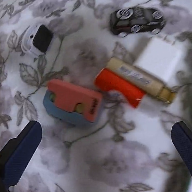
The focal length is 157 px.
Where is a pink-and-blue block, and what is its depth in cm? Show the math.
Location: (74, 103)
Endpoints: (66, 122), (77, 85)
Size in the image = sqrt((77 - 66)^2 + (122 - 85)^2) = 39 px
Actual size ≈ 4.3 cm
Depth = focal length * actual size / size in the image = 157 * 4.3 / 39 = 17.3 cm
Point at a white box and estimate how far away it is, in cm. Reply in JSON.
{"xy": [160, 55], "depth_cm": 15.5}
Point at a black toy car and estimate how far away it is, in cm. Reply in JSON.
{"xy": [138, 21], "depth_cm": 17.9}
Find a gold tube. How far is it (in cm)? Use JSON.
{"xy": [140, 80], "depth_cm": 15.6}
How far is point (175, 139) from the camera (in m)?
0.10
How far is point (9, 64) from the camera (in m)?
0.23
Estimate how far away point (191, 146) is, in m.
0.07
